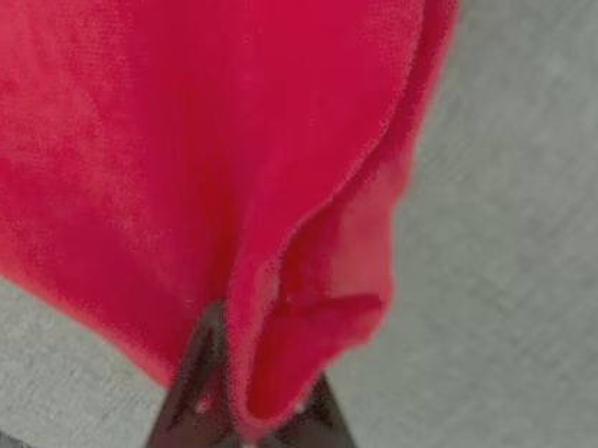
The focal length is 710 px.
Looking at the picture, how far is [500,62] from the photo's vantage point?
0.13 m

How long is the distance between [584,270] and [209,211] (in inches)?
3.08

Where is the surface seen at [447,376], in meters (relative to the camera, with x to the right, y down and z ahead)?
(0.032, 0.033, 0.156)

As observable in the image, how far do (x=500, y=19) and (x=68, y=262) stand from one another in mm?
90

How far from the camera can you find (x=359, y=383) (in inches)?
6.06

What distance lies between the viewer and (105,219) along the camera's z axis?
0.434ft

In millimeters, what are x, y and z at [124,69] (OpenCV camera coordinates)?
(-31, -27, 124)

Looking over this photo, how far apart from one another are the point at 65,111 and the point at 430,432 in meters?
0.11

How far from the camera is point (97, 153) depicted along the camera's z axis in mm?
129

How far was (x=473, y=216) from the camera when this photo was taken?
142 millimetres

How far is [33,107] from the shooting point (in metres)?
0.13

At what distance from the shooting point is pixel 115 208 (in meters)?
0.13

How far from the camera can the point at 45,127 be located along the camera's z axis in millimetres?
129

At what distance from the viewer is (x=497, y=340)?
15.4 centimetres

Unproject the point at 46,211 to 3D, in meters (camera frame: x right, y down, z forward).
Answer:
(-0.049, -0.003, 0.133)
